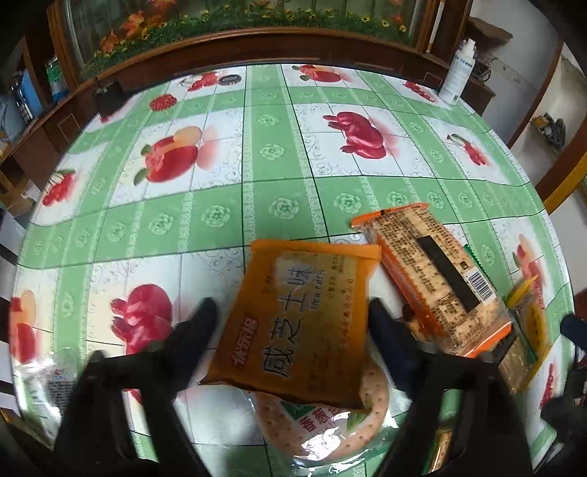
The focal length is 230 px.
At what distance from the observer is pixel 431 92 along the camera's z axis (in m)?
0.34

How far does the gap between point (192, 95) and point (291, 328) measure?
33.8 centimetres

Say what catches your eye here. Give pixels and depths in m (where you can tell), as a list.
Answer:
- tabletop [279, 154]: 0.198 m
- white spray bottle [459, 70]
- long clear cracker pack [433, 279]
- round cracker pack [323, 422]: 0.089 m
- wooden cabinet [257, 40]
- orange pack [301, 316]: 0.102 m

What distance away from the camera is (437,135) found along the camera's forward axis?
24.3cm

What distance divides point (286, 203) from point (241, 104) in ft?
0.56

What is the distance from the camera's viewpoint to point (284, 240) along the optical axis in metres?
0.16

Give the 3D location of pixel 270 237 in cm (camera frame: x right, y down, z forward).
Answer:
(-1.4, -0.3, 15.7)

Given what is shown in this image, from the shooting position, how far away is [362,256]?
13.0cm

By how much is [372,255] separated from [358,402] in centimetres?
8.4

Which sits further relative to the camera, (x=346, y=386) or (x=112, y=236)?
(x=112, y=236)

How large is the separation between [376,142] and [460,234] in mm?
131

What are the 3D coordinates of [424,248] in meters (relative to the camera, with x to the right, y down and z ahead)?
(0.084, 0.004, 0.125)

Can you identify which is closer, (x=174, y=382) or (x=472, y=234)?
(x=174, y=382)

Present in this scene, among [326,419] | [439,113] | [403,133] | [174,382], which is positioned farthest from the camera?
[439,113]

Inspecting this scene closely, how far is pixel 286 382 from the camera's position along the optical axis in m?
0.08

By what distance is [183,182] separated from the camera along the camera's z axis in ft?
0.59

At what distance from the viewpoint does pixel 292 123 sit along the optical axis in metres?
0.22

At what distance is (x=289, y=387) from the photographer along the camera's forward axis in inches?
3.09
